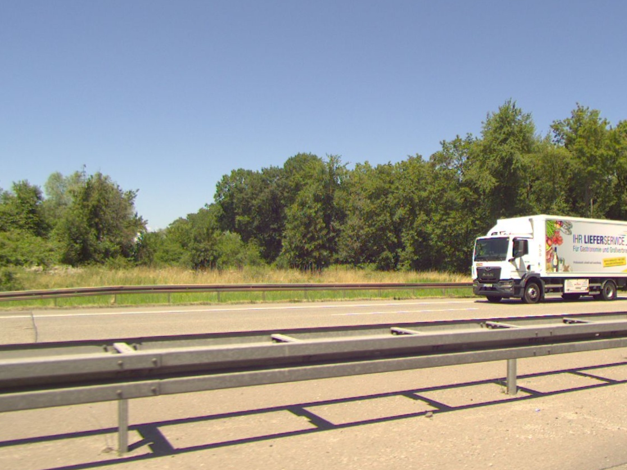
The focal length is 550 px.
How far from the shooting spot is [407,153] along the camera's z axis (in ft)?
256

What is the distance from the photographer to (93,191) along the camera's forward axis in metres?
53.6

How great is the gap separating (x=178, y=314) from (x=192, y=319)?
2.05 m

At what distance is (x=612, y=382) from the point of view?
20.0 feet

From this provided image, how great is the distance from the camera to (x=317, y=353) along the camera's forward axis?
452 cm

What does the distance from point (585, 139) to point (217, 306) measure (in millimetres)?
52697

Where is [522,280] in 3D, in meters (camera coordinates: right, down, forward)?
(8.84, 1.83, 22.81)

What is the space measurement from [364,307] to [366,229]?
2288 inches

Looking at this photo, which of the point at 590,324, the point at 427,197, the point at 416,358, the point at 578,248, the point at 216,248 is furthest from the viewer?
the point at 427,197

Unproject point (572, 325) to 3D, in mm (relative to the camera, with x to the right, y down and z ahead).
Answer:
(2822, 938, 5813)

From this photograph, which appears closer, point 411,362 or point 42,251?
point 411,362

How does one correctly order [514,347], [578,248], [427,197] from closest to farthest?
1. [514,347]
2. [578,248]
3. [427,197]

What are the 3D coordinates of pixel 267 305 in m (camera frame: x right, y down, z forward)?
(-1.50, 2.32, 18.90)

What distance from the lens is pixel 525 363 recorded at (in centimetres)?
714

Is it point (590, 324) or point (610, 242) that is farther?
point (610, 242)

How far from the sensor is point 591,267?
24376 mm

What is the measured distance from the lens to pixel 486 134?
53400 mm

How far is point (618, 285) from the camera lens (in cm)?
2537

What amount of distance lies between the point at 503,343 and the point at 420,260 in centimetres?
6685

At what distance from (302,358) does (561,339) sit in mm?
3089

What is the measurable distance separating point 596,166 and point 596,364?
51.6 meters

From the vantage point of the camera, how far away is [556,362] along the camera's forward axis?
731 centimetres

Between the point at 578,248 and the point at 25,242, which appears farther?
the point at 25,242
